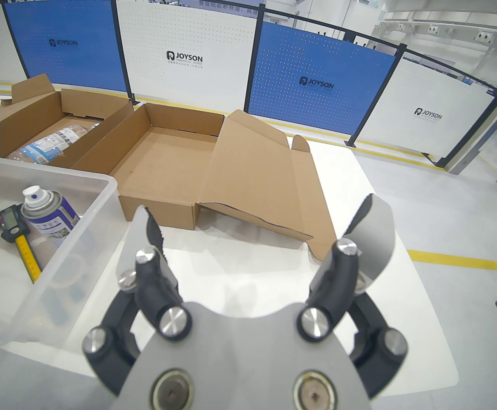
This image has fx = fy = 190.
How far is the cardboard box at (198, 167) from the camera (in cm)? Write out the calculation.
Real size ≈ 48.2 cm
Opposite edges: (94, 146), (322, 193)
Size in the image = √((322 − 94)² + (193 − 146)²) = 233 px
Distance from the camera = focal length × real size ÷ size in the image = 190 × 48.2 ÷ 233 = 39.3 cm
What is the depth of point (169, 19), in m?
1.783
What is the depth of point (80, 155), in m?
0.348
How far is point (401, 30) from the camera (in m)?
2.335
